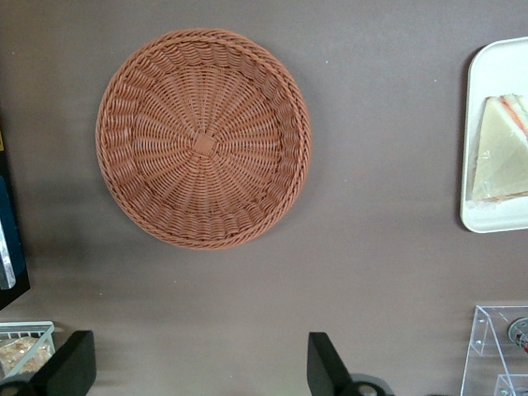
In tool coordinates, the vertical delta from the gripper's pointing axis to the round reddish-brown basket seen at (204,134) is 116 mm up.
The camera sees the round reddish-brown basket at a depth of 523 mm.
